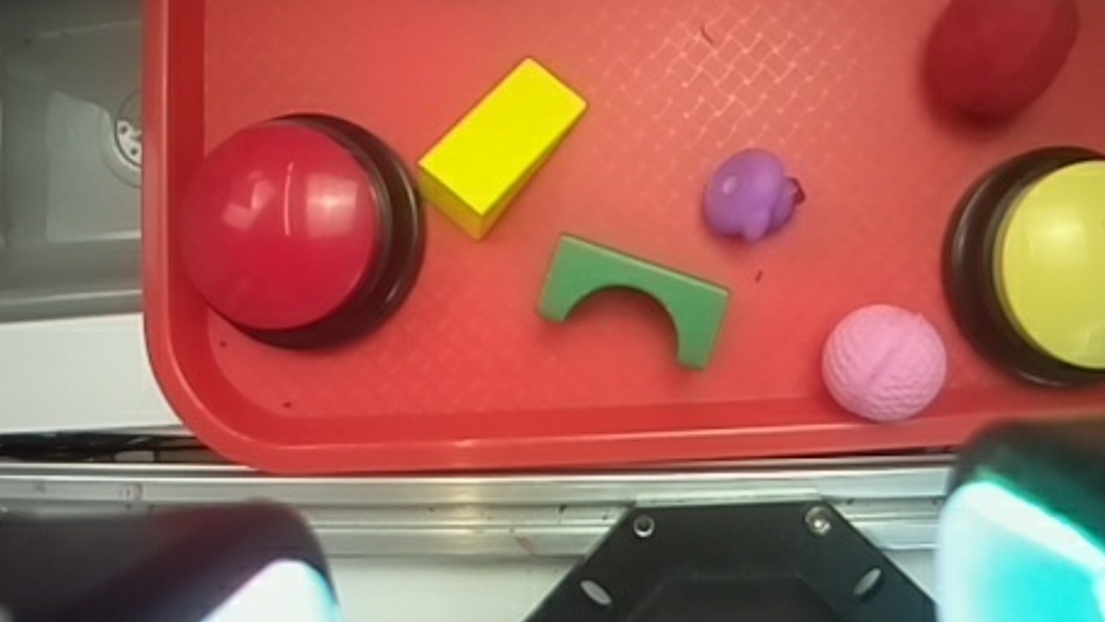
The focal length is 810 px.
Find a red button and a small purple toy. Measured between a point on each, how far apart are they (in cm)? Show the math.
Red button: at (284, 225), depth ≈ 26.7 cm
Small purple toy: at (752, 193), depth ≈ 27.6 cm
Gap across the image ≈ 15.8 cm
Depth gap = 27.6 - 26.7 = 0.9 cm
Total distance = √(gap across the image² + depth gap²) = √(15.8² + 0.9²) = 15.8 cm
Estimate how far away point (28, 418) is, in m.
0.294
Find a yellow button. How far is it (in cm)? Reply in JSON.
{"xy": [1091, 262], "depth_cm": 26.1}
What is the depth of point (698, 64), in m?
0.302
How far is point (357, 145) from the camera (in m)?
0.281
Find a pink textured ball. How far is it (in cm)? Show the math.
Position in the image: (884, 359)
Opposite edges: (820, 363), (947, 363)
Size in the image = 947 - 820 = 127 px
True size ≈ 4.2 cm
Distance from the camera = focal length · true size / size in the image = 810 · 4.2 / 127 = 26.8 cm
